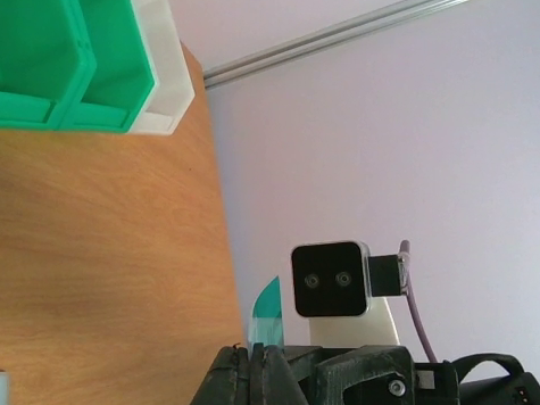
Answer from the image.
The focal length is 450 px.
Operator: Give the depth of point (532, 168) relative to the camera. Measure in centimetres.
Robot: 73.5 cm or so.
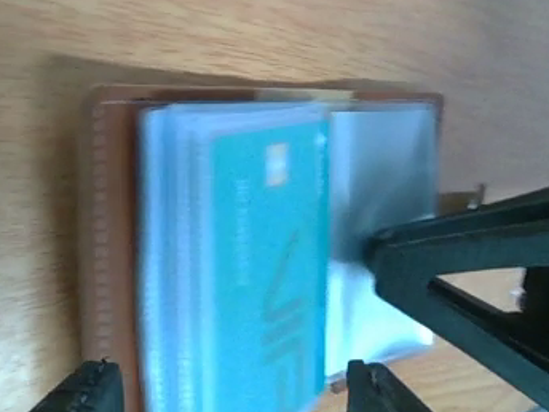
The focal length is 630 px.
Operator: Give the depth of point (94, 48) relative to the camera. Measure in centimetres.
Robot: 13.7 cm or so.
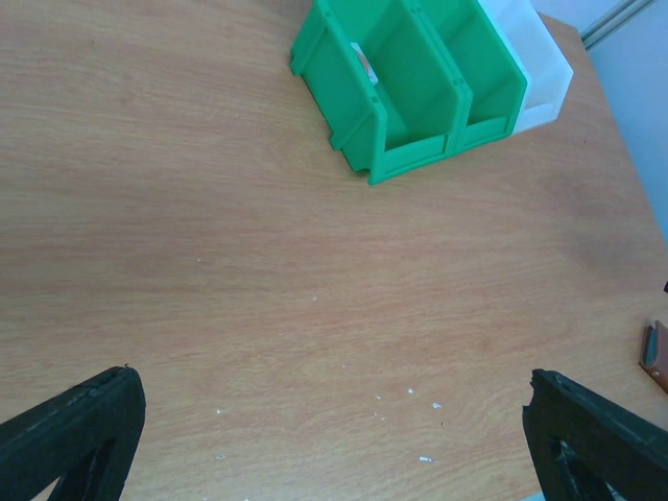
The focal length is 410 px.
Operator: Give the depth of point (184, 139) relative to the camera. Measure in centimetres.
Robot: 33.8 cm or so.
